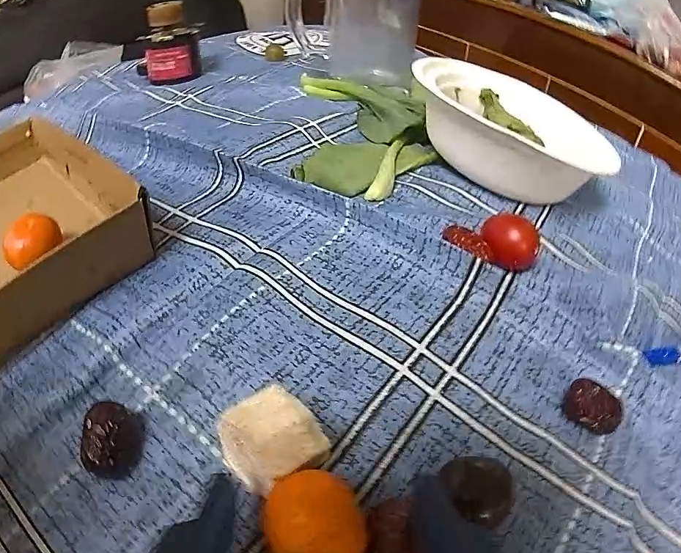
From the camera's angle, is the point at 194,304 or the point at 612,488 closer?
the point at 612,488

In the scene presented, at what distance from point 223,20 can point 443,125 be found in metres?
1.246

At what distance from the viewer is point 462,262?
207mm

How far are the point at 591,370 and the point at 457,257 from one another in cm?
8.2

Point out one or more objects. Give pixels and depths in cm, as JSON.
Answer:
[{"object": "orange", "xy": [314, 524], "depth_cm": 10.2}, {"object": "white bowl", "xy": [517, 169], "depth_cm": 25.1}, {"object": "tomato", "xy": [509, 240], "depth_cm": 21.8}, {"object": "reddish date", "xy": [396, 544], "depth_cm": 10.6}]

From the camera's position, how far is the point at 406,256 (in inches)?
8.62

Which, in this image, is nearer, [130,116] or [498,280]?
[498,280]

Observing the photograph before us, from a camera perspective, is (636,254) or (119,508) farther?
(636,254)

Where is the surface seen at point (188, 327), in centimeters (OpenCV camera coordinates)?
(-6.3, 2.0, 17.9)

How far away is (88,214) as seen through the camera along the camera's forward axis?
0.237 meters

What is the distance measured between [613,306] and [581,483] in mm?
109

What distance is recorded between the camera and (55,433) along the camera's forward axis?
138mm

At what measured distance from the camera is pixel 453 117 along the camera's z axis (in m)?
0.253

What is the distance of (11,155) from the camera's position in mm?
278

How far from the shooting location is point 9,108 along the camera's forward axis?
37.7 cm

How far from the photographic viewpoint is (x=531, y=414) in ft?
0.536

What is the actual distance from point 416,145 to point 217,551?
29.0 cm

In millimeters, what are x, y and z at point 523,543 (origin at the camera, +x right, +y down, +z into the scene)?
(64, 87, 123)
